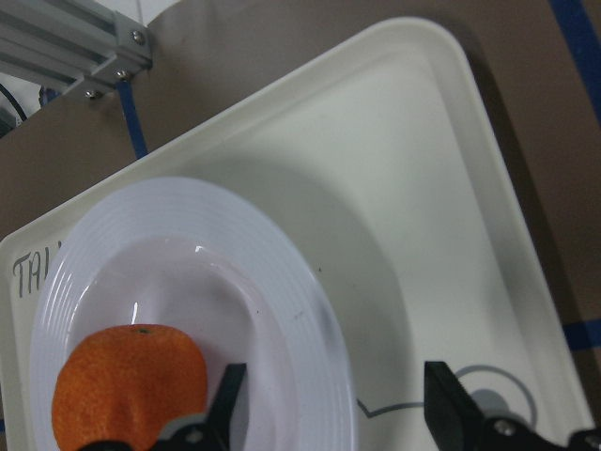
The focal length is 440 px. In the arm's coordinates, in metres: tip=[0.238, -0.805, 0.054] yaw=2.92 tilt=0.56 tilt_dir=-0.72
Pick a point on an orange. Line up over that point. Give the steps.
Orange: pixel (132, 378)
Spot straight below the gripper: (378, 362)
Gap right in the image: about -0.096 m
Gap up in the image: about -0.003 m
Image right, in the arm's axes = (cos(yaw), sin(yaw)) = (cos(2.92), sin(2.92)) = (-0.976, 0.220)
Image up, in the arm's axes = (-sin(yaw), cos(yaw)) = (-0.220, -0.976)
Move = gap right * image right + gap up * image up = -0.096 * (-0.976, 0.220) + (-0.003) * (-0.220, -0.976) = (0.094, -0.018) m
Target = tip + move = (0.238, -0.805) + (0.094, -0.018) = (0.332, -0.823) m
Distance to move = sqrt(0.094^2 + (-0.018)^2) = 0.096 m
Already lined up (within 0.02 m)? 0.096 >= 0.02, so no
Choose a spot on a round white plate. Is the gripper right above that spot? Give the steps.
Round white plate: pixel (172, 251)
Spot straight below the gripper: (378, 362)
Gap right in the image: about -0.107 m
Gap up in the image: about 0.057 m
Image right, in the arm's axes = (cos(yaw), sin(yaw)) = (cos(2.92), sin(2.92)) = (-0.976, 0.220)
Image up, in the arm's axes = (-sin(yaw), cos(yaw)) = (-0.220, -0.976)
Move = gap right * image right + gap up * image up = -0.107 * (-0.976, 0.220) + 0.057 * (-0.220, -0.976) = (0.092, -0.079) m
Target = tip + move = (0.238, -0.805) + (0.092, -0.079) = (0.330, -0.884) m
Distance to move = sqrt(0.092^2 + (-0.079)^2) = 0.121 m
Lined up (within 0.02 m)? 0.121 >= 0.02, so no
